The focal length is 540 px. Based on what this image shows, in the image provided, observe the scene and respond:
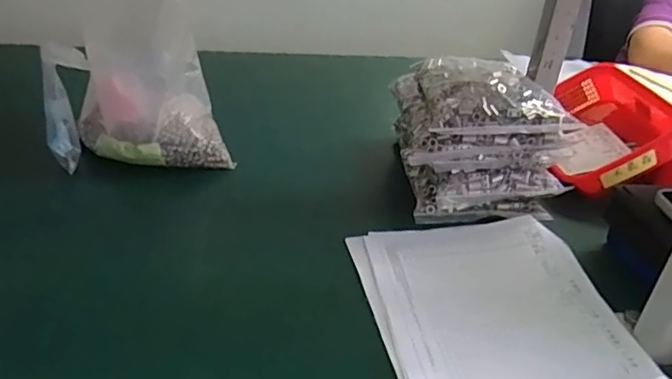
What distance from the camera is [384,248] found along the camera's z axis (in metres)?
0.57

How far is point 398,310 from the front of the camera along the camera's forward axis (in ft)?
1.59

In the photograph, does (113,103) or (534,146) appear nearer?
(534,146)

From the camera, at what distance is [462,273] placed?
541 mm

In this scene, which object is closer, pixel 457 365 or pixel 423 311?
pixel 457 365

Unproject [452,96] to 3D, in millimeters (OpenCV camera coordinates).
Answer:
(125, -100, 576)

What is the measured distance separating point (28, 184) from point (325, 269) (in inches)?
31.22

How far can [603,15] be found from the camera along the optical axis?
1376 mm

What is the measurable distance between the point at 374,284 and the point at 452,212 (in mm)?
150

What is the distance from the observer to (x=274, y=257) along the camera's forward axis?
764 mm

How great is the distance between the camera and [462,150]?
566 millimetres

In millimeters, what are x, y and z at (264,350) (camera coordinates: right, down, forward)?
(-98, 221, 738)

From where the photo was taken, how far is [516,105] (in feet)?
1.80

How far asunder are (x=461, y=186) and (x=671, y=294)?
22.5cm

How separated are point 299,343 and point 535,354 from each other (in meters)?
0.37

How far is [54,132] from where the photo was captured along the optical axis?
2.130 ft

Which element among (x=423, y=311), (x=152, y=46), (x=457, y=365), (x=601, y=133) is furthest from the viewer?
(x=601, y=133)

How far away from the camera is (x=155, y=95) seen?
0.63 metres

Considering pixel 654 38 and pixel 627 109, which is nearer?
pixel 627 109

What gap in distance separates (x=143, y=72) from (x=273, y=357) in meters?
0.41

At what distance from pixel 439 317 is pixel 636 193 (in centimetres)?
23.8

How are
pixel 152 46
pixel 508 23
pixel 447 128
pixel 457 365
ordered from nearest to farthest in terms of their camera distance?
pixel 457 365
pixel 447 128
pixel 152 46
pixel 508 23

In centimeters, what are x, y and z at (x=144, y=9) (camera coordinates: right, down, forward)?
(-21.6, -20.3, 60.5)
